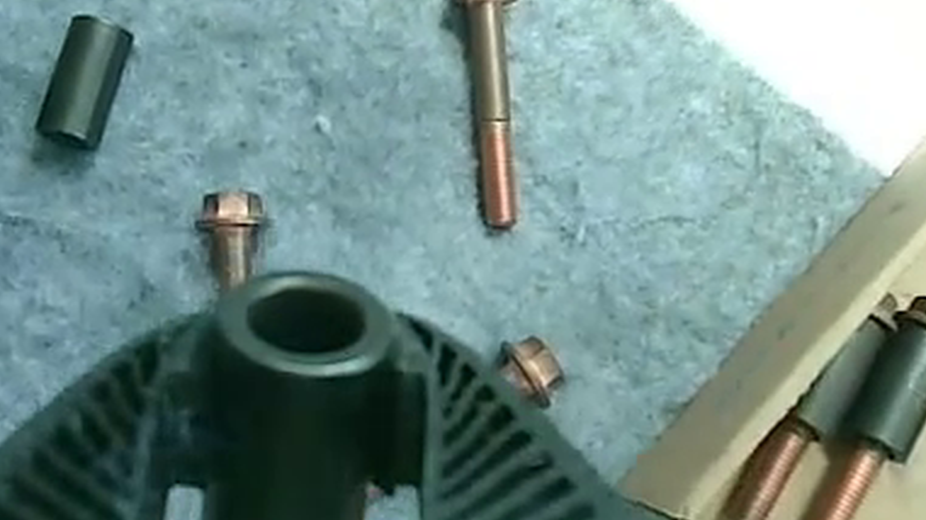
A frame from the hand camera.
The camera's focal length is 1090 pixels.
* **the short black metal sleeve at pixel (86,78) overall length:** 0.034 m
